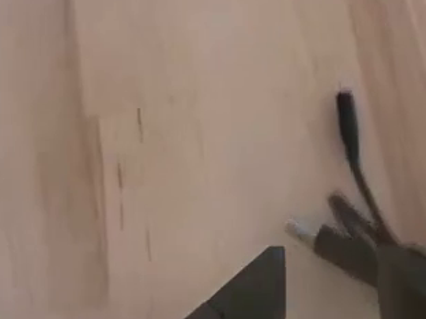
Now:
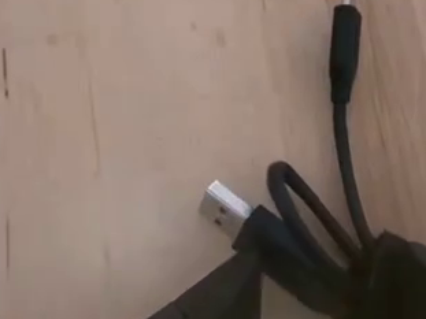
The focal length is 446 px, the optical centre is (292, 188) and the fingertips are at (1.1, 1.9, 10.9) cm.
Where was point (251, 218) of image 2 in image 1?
[319, 235]
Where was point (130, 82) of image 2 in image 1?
[228, 132]
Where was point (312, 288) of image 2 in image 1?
[363, 267]
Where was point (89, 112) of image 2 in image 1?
[200, 152]
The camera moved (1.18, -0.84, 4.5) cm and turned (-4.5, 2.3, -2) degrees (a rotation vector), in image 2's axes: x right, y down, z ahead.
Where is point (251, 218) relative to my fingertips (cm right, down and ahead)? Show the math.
Same point in image 1: (319, 235)
Lens distortion: small
Without the rotation = (319, 235) rotated by (4.5, -2.3, 2) degrees = (300, 200)
Parallax in x = 300 - 251 = 49 px
Pixels from centre = 300 - 292 = 8 px
Depth = (focal length × move right - pixels from centre × move ahead) / parallax = (446 × 1.18 - 8 × 4.5) / 49 = (526.28 - 36) / 49 = 490.28 / 49 = 10.0 cm
Right of the camera = (x - centre x) × depth / focal length = (251 - 292) × 10.0 / 446 = -0.9 cm
Down from the camera = (y - centre y) × depth / focal length = (218 - 188) × 10.0 / 446 = 0.7 cm
From the fingertips = (right, down, depth) - fingertips = (-0.9, 0.7, 10.0) - (1.1, 1.9, 10.9) = (-2.0, -1.2, -0.9) cm
Between the fingers? maybe
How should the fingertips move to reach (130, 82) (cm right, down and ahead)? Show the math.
Same point in image 1: (228, 132)
Lens distortion: small
Without the rotation = (228, 132) rotated by (4.5, -2.3, 2) degrees = (211, 93)
Parallax in x = 211 - 130 = 81 px
Pixels from centre = 211 - 292 = -81 px
Depth = (focal length × move right - pixels from centre × move ahead) / parallax = (446 × 1.18 - (-81) × 4.5) / 81 = (526.28 - (-364.5)) / 81 = 890.78 / 81 = 11.0 cm
Right of the camera = (x - centre x) × depth / focal length = (130 - 292) × 11.0 / 446 = -4.0 cm
Down from the camera = (y - centre y) × depth / focal length = (82 - 188) × 11.0 / 446 = -2.6 cm
From the fingertips = (right, down, depth) - fingertips = (-4.0, -2.6, 11.0) - (1.1, 1.9, 10.9) = (-5.1, -4.5, 0.1) cm
Between the fingers? no
